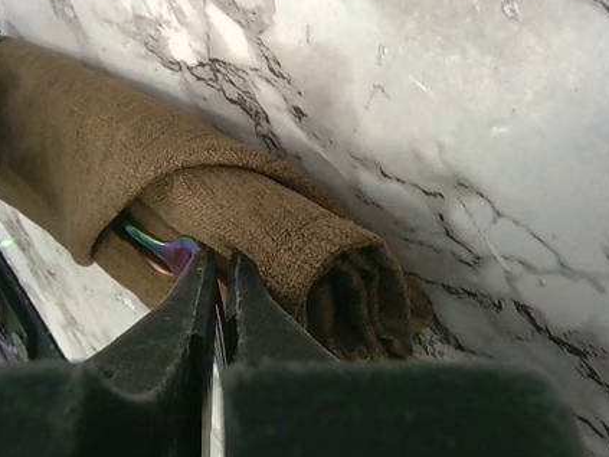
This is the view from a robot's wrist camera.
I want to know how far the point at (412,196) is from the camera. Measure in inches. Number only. 5.2
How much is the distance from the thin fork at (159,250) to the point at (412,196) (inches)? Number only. 3.2
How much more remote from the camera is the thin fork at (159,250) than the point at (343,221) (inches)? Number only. 1.4
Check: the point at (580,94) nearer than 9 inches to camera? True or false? true
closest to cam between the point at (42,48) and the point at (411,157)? point at (411,157)
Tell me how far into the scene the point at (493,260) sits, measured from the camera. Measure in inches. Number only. 4.9
